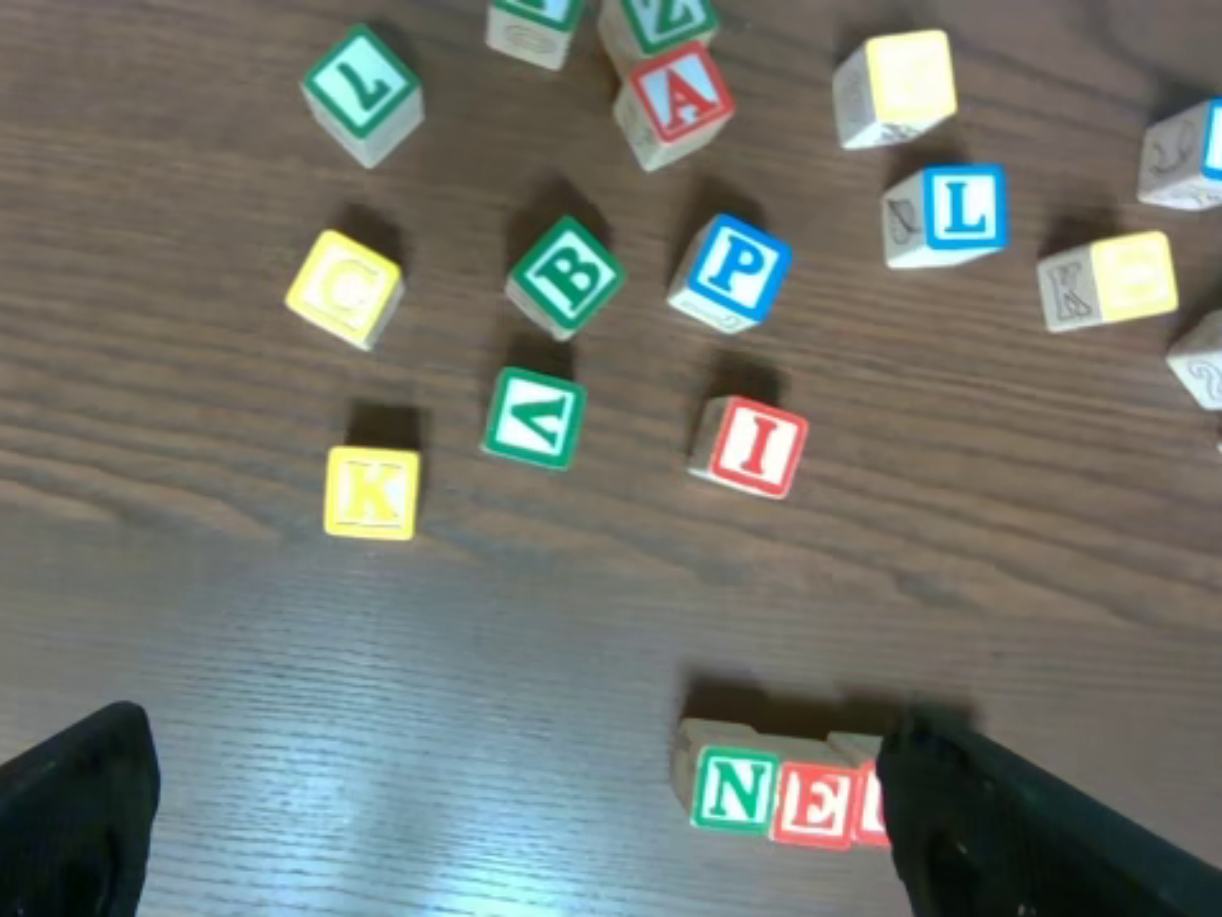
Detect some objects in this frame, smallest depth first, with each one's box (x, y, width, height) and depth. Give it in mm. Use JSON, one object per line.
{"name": "green letter block", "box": [303, 25, 120, 143], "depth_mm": 281}
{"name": "yellow letter block", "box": [285, 232, 117, 120], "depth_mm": 281}
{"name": "yellow letter block", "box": [323, 446, 97, 94], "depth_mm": 283}
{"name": "green letter block", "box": [481, 367, 105, 104], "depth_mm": 287}
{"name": "green letter block", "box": [507, 217, 119, 124], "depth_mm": 287}
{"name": "red letter block", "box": [614, 41, 122, 130], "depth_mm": 288}
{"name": "red letter block", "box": [690, 397, 117, 102], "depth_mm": 292}
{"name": "yellow letter block", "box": [866, 31, 91, 94], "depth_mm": 294}
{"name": "green letter block", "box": [690, 746, 92, 89], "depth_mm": 294}
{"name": "red letter block", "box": [771, 762, 87, 89], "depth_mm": 296}
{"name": "yellow letter block", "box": [1092, 232, 87, 91], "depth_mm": 300}

